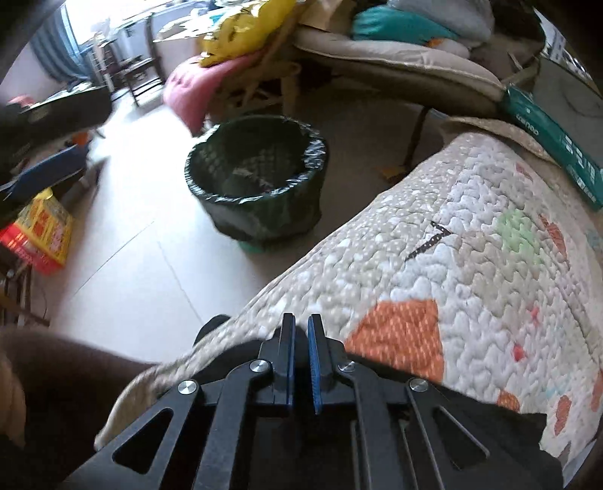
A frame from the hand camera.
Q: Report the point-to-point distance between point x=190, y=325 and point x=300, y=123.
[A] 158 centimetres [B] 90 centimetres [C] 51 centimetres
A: C
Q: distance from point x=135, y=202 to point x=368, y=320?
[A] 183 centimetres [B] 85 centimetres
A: B
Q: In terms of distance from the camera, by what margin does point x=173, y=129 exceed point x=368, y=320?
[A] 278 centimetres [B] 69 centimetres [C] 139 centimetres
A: B
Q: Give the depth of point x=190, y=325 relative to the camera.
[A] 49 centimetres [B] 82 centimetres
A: A
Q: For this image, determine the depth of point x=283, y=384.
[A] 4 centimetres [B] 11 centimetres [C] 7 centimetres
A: C
